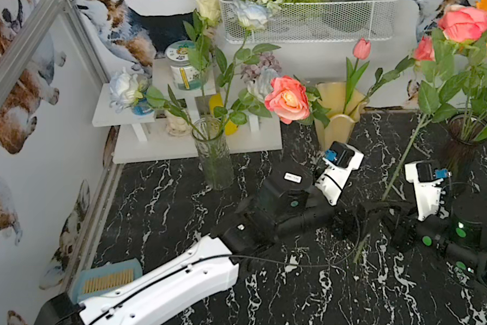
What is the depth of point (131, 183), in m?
1.089
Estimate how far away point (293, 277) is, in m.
0.918
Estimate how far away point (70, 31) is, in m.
1.000
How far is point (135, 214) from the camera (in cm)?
102.7
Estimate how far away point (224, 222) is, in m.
0.568
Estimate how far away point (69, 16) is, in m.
0.978
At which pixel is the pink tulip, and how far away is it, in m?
(361, 49), 0.905 m
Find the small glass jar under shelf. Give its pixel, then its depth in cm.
(174, 126), 118.0 cm
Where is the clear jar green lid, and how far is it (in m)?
(183, 74), 0.934 m
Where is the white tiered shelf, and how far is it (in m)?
(184, 109), 1.097 m
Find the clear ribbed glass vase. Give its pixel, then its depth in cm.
(218, 170), 101.1 cm
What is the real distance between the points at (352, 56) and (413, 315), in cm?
57.7
